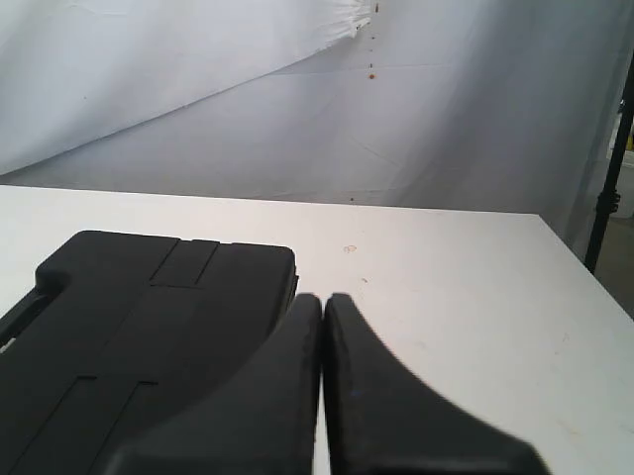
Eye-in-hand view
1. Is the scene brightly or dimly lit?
Brightly lit
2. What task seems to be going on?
Possibly handling a closed black case
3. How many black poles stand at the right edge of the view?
One
4. From the viewpoint of this shot, is the spot at pixel [307, 176] under 20 inches away? Answer yes or no.
No
